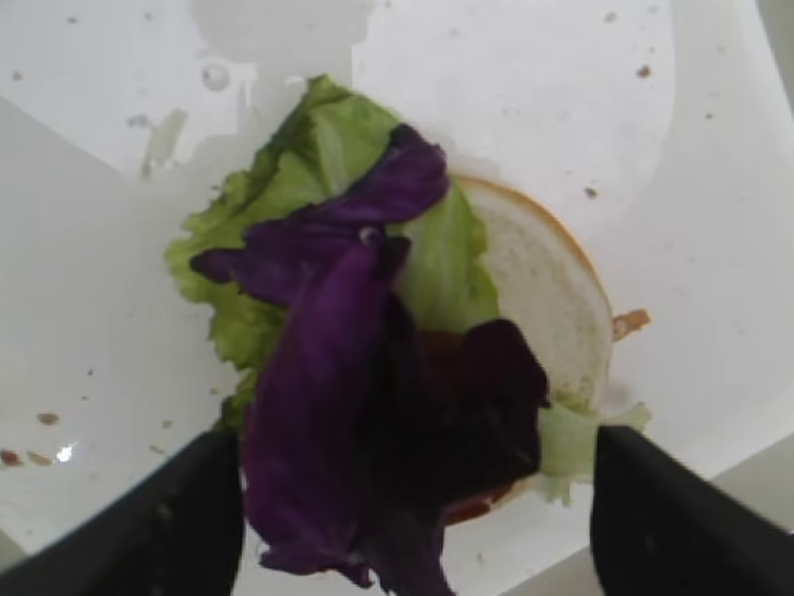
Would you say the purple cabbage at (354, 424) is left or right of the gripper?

Looks like left.

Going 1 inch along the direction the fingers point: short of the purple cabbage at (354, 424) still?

no

